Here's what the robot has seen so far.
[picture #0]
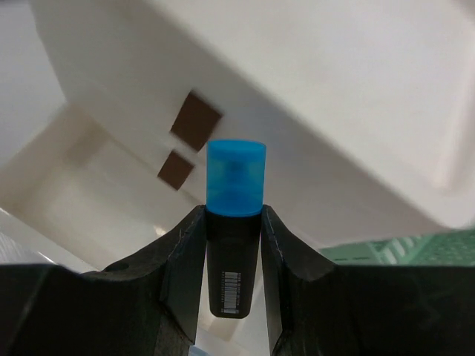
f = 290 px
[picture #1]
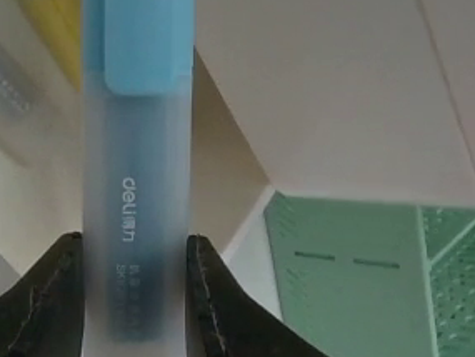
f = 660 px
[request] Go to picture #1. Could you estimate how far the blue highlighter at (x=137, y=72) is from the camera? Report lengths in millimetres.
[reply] 126 mm
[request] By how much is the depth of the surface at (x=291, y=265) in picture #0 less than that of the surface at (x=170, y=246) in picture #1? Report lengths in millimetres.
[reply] 63 mm
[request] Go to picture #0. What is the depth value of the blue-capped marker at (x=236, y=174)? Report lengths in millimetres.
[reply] 121 mm
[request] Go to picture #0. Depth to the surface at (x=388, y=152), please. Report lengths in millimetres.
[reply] 142 mm
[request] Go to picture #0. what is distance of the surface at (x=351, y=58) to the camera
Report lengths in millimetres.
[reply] 159 mm
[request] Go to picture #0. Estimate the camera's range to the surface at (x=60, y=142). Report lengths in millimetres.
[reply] 283 mm
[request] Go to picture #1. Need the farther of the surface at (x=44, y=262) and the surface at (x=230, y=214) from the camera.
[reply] the surface at (x=230, y=214)
